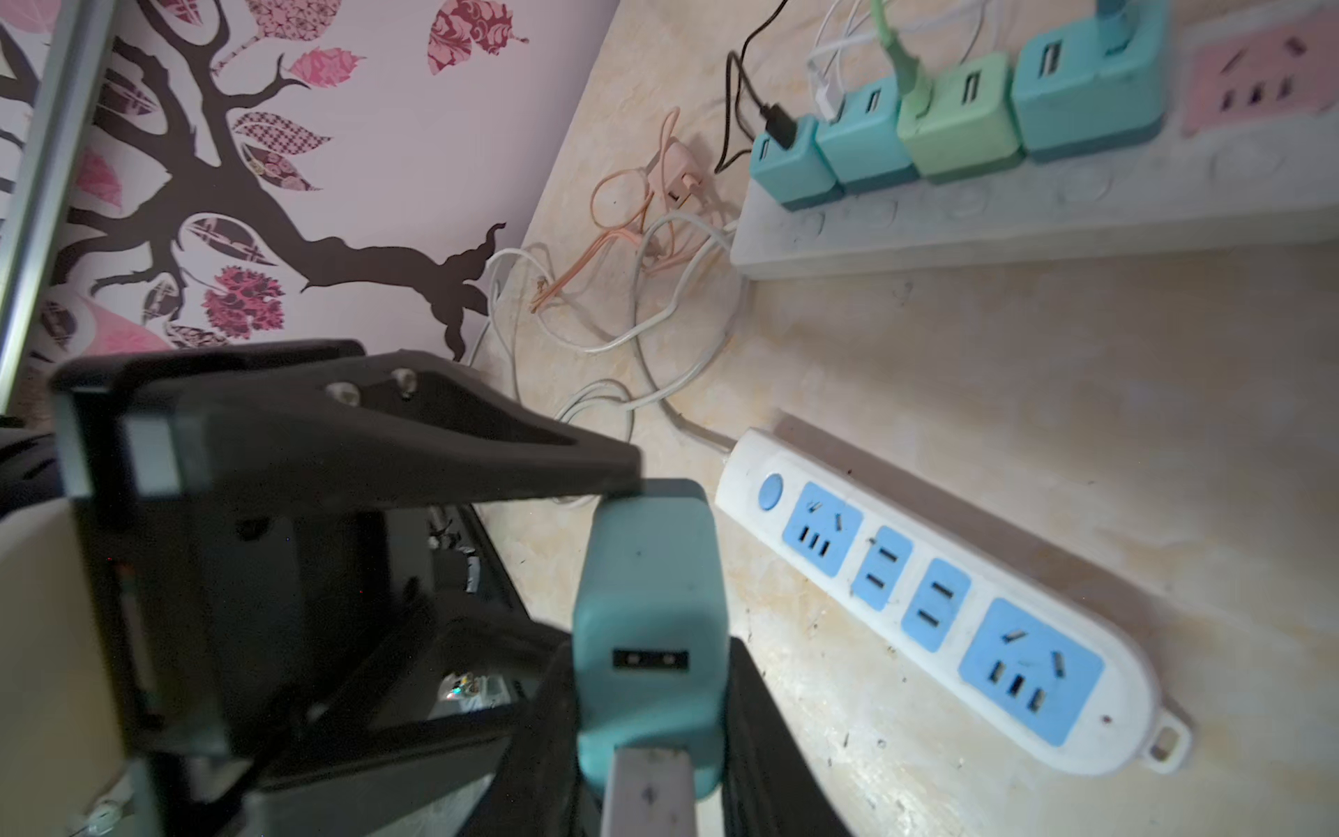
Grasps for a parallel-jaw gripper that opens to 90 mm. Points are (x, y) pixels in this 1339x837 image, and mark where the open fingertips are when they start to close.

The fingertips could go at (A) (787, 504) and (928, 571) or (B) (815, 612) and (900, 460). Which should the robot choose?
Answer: B

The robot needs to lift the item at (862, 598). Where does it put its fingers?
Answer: [[854, 627], [923, 488]]

